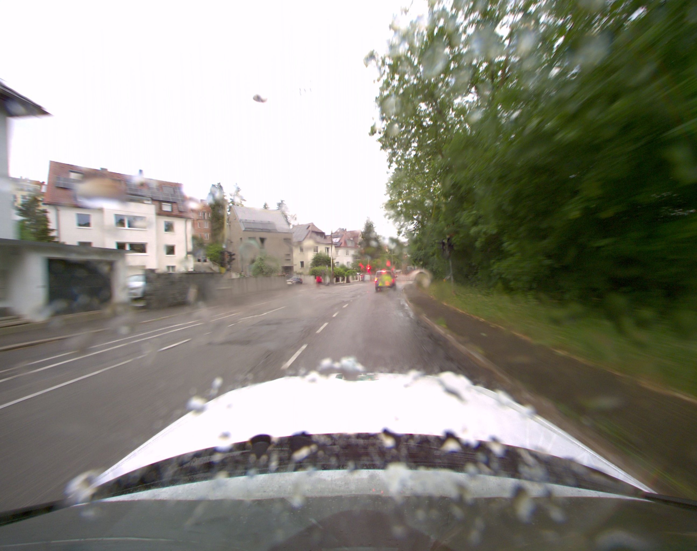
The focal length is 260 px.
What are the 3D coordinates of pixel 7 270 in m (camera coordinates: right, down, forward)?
(-11.80, -0.12, 8.90)

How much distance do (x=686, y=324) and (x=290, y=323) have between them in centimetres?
846

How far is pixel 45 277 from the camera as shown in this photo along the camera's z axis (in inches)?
365

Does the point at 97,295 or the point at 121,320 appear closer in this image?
the point at 121,320

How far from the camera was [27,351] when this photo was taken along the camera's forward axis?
5.96m

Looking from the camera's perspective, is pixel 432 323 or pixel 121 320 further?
pixel 121 320

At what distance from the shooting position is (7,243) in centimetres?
820

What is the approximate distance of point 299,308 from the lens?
40.7ft

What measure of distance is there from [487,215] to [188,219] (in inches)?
1513

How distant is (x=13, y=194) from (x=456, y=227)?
627 inches

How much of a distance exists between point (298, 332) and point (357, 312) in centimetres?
382

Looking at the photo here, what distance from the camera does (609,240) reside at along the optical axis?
204 inches

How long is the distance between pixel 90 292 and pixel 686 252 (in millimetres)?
17862

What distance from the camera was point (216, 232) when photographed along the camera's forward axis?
65.4 meters

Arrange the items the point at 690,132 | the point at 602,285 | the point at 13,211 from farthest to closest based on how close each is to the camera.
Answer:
the point at 13,211 > the point at 602,285 > the point at 690,132

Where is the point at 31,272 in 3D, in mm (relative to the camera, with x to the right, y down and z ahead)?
(-11018, -65, 8935)

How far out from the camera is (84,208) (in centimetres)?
2855

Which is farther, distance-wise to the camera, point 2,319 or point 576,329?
point 2,319

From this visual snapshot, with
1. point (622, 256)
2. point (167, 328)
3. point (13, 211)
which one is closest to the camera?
point (622, 256)

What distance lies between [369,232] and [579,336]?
242ft

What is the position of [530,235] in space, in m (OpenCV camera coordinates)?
(4.58, -0.98, 6.75)

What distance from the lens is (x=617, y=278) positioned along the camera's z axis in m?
7.33

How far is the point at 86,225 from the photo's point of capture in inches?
1278
